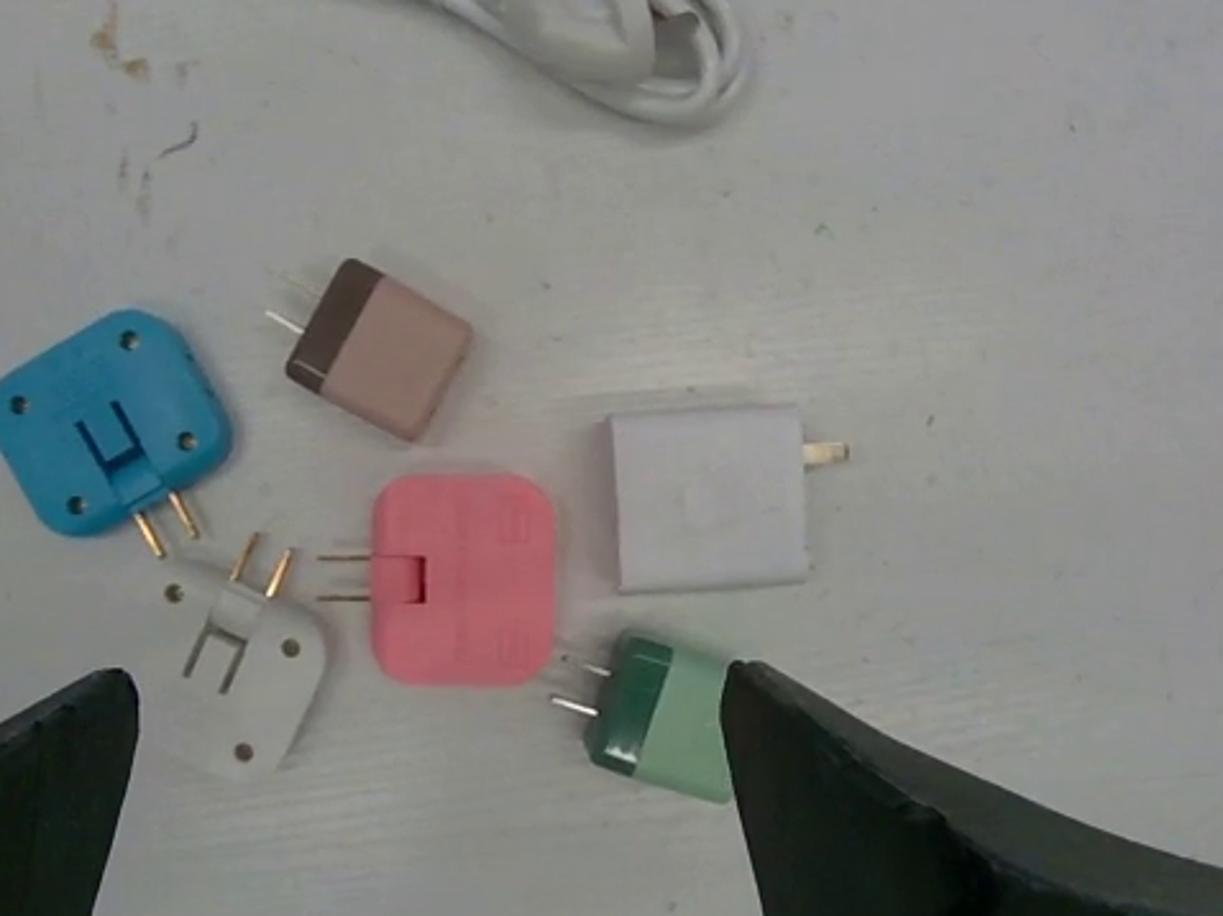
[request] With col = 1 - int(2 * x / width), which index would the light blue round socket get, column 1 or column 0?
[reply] column 1
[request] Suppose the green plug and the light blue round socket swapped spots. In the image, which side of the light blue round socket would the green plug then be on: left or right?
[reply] left
